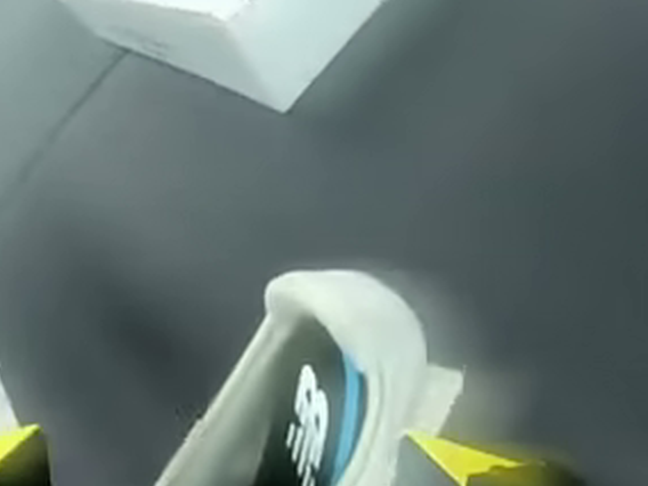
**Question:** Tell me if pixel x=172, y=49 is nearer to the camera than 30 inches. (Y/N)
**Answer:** Y

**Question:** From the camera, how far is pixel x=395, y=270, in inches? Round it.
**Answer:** 11 inches

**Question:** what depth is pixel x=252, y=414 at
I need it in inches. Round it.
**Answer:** 8 inches

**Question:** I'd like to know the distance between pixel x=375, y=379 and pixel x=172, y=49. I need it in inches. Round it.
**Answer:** 14 inches

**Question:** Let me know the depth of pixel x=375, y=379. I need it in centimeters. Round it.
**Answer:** 17 centimeters

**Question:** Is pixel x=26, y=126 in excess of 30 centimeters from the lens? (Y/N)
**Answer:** Y

